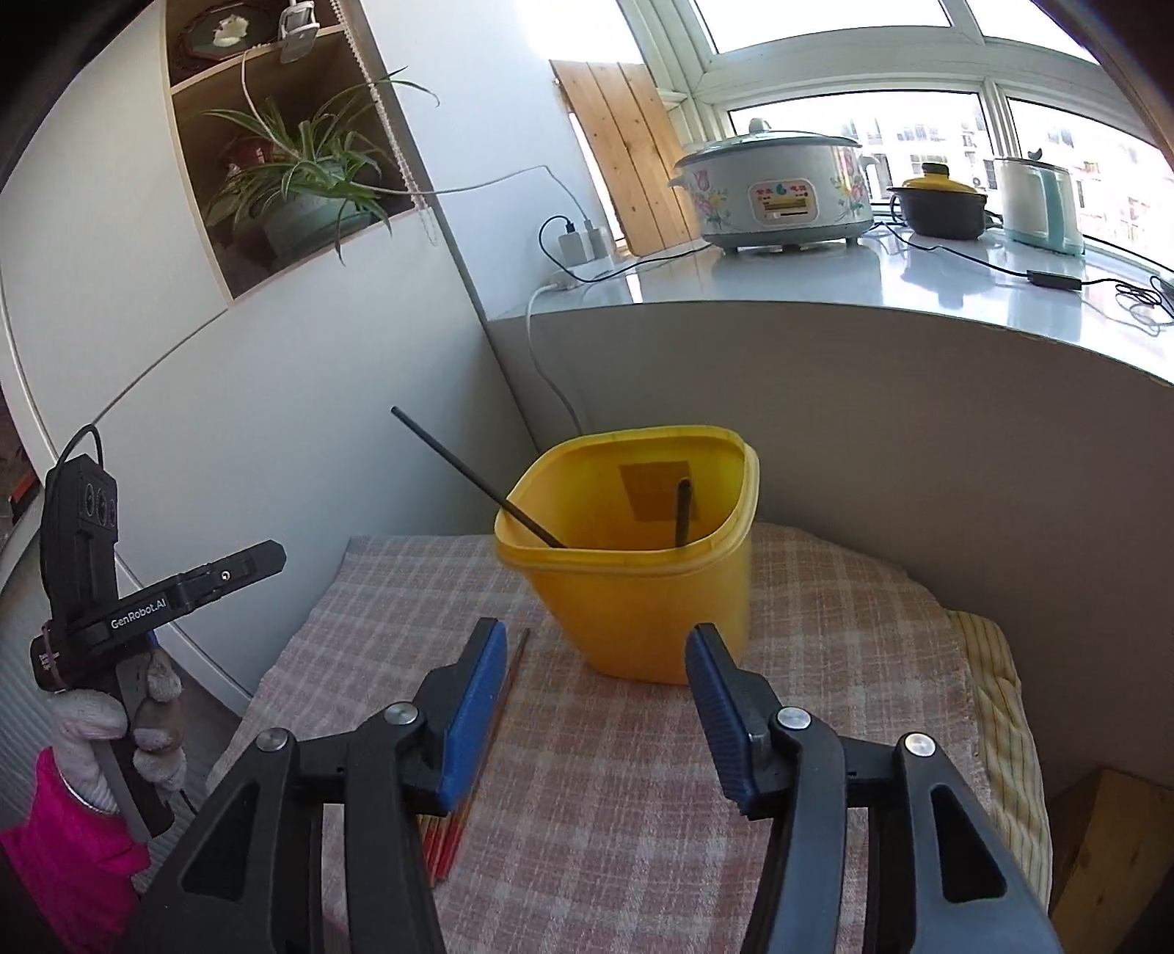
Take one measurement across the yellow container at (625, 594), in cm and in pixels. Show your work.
Actual size ≈ 16.6 cm
Edge pixels: (614, 676), (632, 430)
Size in pixels = √((632 − 614)² + (676 − 430)²) = 247 px
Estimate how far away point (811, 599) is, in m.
0.302
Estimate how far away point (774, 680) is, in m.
0.263
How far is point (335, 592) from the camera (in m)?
0.505
